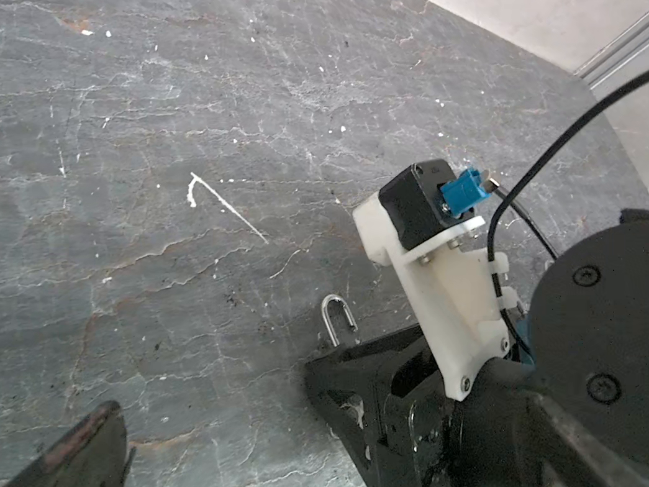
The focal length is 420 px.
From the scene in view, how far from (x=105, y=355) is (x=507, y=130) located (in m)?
0.514

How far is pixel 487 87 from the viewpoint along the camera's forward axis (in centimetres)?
56.6

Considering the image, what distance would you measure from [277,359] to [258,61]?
0.242 meters

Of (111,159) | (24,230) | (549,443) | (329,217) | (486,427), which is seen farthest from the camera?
(329,217)

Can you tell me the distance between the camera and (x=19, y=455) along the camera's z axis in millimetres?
193

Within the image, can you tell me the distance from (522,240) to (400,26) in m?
0.292

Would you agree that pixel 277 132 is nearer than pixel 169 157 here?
No

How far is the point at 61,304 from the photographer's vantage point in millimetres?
221

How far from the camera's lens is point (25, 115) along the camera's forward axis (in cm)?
24.6

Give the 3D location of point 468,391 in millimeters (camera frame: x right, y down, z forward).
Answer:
(61, 56, 183)

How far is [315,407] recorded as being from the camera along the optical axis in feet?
0.838

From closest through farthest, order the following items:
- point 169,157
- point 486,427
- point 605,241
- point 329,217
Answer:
point 605,241 → point 486,427 → point 169,157 → point 329,217

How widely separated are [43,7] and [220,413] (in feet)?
0.929

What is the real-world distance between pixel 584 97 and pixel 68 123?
0.832 metres

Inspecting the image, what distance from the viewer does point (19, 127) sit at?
0.794 ft

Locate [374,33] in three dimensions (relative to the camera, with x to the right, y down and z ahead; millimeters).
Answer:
(60, -238, 477)

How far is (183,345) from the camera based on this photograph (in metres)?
0.242

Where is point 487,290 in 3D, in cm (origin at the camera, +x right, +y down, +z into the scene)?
(7.6, 1.9, 19.8)

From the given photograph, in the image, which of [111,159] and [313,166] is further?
[313,166]

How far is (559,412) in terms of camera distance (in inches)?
3.30

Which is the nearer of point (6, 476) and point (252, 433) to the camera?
point (6, 476)

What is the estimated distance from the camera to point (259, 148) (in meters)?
0.324
